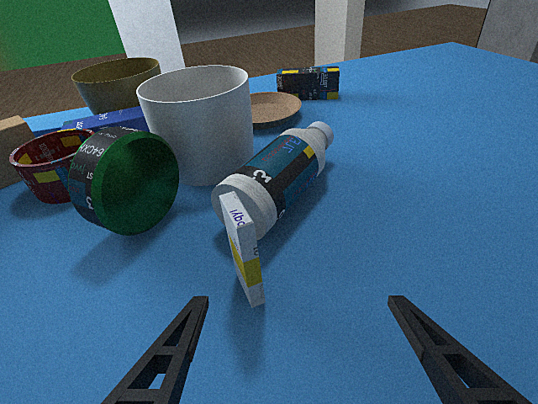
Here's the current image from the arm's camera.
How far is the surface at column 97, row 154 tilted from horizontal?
28 deg
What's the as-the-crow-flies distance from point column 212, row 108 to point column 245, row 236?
149 mm
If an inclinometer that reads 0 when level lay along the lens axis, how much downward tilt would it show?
38 deg
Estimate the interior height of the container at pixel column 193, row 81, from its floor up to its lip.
83 mm
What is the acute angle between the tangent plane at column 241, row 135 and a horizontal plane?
87 deg
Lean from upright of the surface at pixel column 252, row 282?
0 deg
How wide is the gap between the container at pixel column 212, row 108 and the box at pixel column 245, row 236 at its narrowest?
115 mm
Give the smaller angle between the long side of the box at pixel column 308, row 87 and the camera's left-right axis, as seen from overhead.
6 deg
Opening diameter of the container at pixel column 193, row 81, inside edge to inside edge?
104 mm
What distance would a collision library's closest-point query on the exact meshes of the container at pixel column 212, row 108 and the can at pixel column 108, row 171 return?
12 mm
